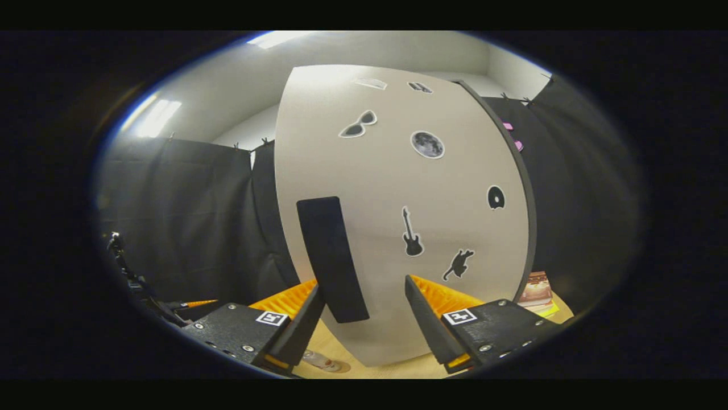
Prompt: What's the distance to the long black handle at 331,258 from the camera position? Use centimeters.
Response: 13.3 centimetres

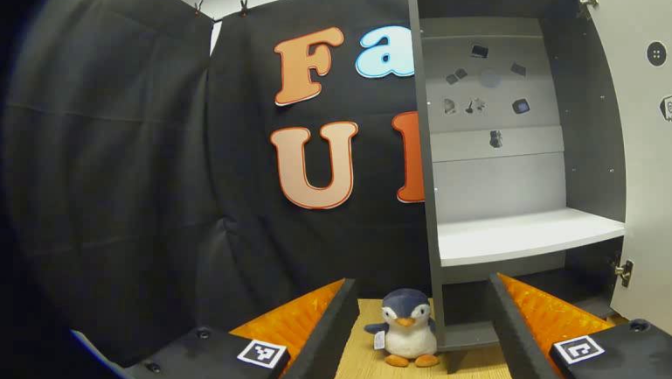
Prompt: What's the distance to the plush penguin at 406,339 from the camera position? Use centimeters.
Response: 52.6 centimetres

